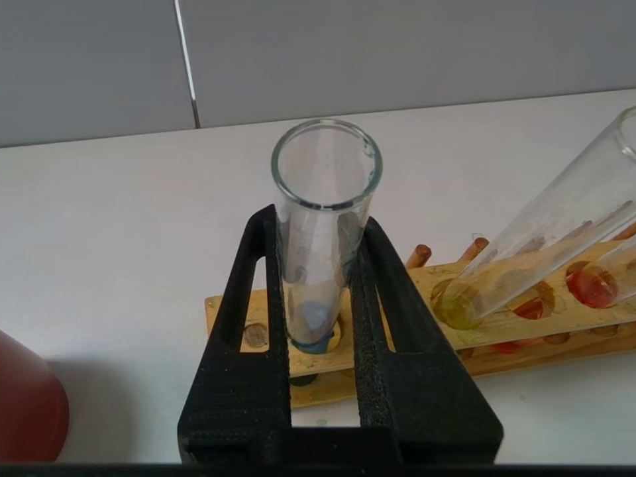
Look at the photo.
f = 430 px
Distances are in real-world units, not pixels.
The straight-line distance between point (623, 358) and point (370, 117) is twenty-four centimetres.
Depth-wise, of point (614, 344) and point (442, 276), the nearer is point (442, 276).
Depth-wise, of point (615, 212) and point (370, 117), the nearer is point (615, 212).
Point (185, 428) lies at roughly seven centimetres from the camera.
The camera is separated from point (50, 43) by twenty-five centimetres.
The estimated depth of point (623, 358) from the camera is twenty-eight centimetres.
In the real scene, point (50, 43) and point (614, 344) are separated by thirty-nine centimetres, point to point.
